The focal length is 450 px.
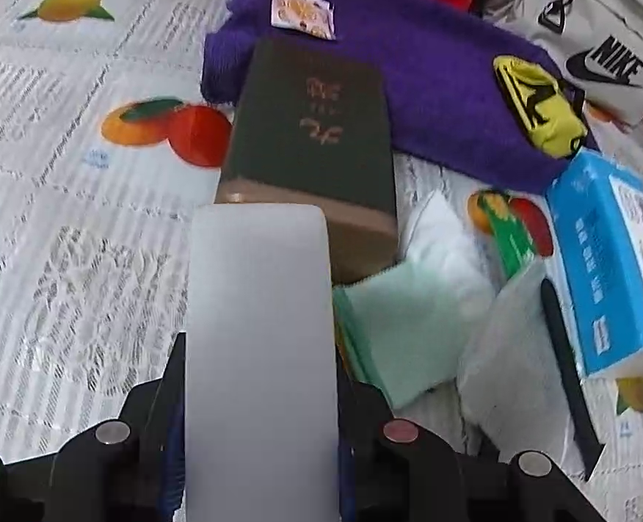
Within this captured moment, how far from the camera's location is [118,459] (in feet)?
0.22

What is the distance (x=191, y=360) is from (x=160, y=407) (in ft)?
0.04

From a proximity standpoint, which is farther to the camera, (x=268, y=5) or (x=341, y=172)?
(x=268, y=5)

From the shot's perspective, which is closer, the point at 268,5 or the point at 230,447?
the point at 230,447

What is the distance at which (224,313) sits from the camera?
0.09 meters

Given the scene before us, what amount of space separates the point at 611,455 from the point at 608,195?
0.583ft

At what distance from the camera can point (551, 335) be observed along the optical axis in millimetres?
212

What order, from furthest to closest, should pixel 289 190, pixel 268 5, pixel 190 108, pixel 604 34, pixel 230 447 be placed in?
pixel 604 34, pixel 268 5, pixel 190 108, pixel 289 190, pixel 230 447

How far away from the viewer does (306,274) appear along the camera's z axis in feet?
0.31

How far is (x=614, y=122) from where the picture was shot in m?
0.49

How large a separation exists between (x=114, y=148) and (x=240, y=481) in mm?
220

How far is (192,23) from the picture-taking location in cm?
31.9

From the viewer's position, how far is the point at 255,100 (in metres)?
0.20

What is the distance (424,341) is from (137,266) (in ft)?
0.48

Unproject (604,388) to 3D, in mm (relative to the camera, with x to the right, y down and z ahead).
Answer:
(203, 91, 265)

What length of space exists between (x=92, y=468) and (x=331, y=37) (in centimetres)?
36.8

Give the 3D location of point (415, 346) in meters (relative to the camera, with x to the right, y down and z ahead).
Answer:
(0.047, 0.042, 0.217)

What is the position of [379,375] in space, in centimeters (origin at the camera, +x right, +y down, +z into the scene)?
(2.9, 5.5, 21.0)

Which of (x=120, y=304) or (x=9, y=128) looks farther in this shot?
(x=9, y=128)

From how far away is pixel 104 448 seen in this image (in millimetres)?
67

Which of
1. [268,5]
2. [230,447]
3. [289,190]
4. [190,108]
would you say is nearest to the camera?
[230,447]

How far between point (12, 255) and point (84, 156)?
0.07 meters

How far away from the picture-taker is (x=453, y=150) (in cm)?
29.7
